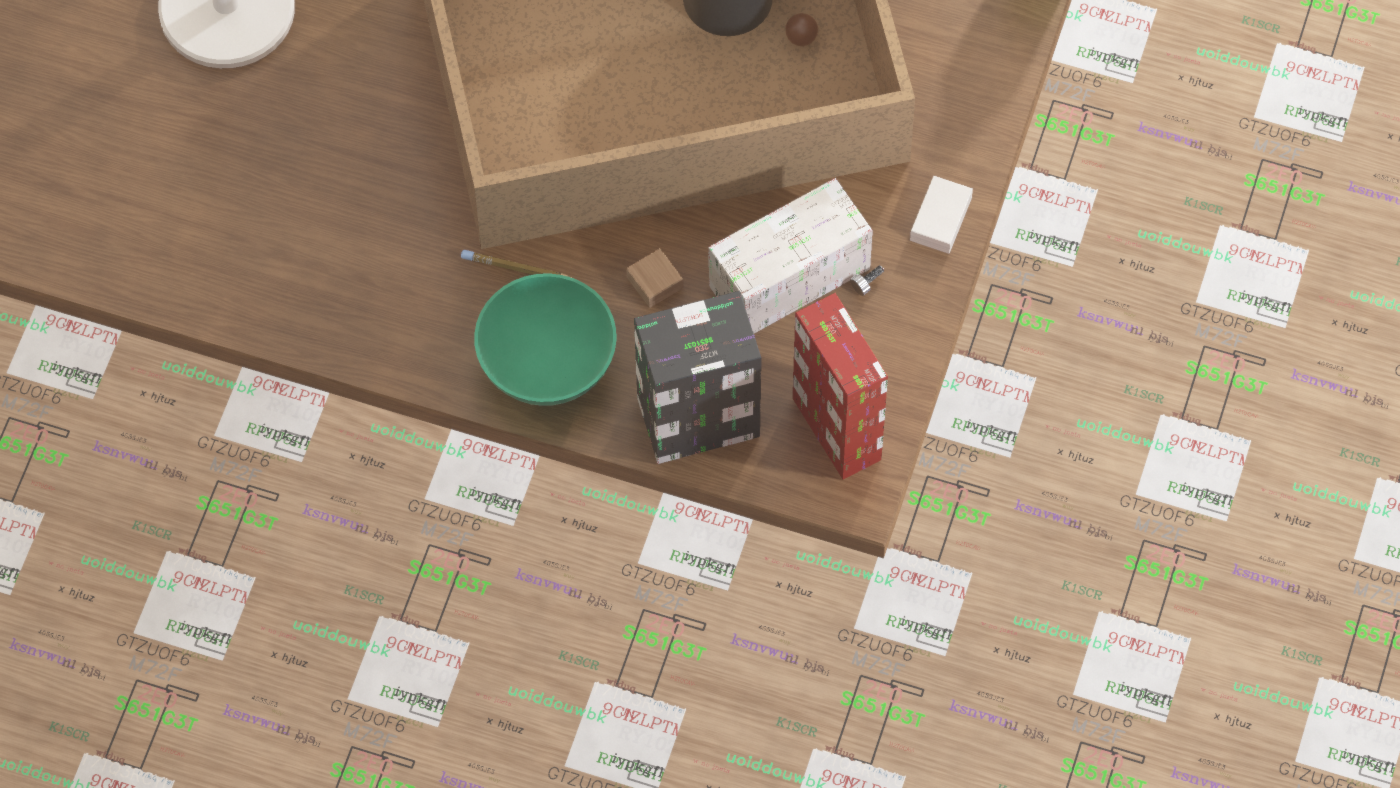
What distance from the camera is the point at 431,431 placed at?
492.6cm

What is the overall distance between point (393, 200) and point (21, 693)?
943mm

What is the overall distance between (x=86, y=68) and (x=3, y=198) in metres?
0.151

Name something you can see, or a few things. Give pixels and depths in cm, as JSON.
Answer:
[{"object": "block", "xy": [654, 278], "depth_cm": 407.1}]

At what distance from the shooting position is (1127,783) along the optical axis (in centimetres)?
475.2

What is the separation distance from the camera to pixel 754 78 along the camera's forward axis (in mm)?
4175

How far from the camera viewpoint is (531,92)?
4.170 m

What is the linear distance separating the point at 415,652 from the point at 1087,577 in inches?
28.42

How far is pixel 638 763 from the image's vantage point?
4.764 meters

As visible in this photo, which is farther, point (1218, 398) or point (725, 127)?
point (1218, 398)

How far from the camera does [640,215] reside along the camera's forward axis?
4117 mm

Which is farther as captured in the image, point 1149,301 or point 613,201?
point 1149,301

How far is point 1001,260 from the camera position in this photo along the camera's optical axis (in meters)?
5.010

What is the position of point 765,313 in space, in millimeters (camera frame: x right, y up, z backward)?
(58, 72, -4045)

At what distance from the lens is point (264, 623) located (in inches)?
190.25

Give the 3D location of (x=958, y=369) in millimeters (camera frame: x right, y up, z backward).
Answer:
(282, 27, -4954)

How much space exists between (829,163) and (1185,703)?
95.2 centimetres
